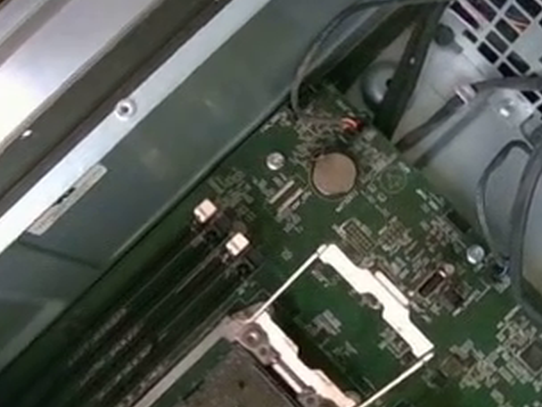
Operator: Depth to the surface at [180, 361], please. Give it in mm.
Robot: Around 316 mm
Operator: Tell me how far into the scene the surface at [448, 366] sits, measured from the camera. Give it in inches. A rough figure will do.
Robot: Around 12 in
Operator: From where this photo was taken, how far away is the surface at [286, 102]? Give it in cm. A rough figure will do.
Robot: Around 33 cm
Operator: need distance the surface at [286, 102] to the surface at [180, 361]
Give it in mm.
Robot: Around 128 mm
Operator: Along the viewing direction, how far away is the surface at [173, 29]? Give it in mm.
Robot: Around 183 mm
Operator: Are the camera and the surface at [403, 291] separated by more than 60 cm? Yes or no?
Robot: No
